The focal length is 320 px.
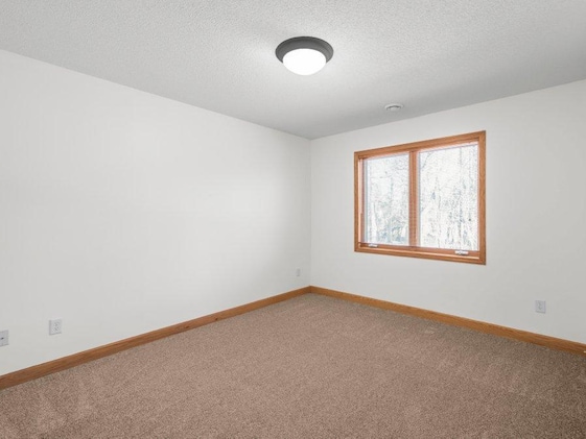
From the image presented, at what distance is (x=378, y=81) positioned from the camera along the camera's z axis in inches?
112

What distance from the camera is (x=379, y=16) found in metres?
1.91

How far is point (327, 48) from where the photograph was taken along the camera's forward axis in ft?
7.33

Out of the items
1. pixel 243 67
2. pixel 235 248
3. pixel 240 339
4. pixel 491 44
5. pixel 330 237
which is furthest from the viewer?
pixel 330 237

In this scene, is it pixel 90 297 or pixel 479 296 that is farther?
pixel 479 296

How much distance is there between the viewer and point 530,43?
218 cm

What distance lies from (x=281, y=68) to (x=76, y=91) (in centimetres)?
172

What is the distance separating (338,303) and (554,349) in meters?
2.34

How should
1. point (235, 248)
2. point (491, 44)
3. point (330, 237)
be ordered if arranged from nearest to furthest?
point (491, 44)
point (235, 248)
point (330, 237)

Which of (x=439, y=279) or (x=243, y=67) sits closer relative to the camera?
(x=243, y=67)

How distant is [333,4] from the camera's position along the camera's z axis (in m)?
1.81

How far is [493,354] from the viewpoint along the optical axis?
9.08 ft

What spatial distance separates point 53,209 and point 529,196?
4219mm

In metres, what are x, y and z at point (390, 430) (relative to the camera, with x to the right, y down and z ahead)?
(0.56, 1.20, 1.82)

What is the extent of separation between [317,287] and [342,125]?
2.43m

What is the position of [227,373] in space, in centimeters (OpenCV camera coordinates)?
(-51, 120, 253)

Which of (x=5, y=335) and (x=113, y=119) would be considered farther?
(x=113, y=119)

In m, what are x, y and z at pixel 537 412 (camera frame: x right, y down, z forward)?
(1.51, 1.19, 1.93)

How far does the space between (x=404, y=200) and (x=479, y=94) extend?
1.46 metres

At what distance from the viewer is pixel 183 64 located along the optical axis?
257 cm

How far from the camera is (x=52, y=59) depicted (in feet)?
8.34

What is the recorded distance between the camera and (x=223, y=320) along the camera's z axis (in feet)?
12.5

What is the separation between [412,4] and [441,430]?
2.43m
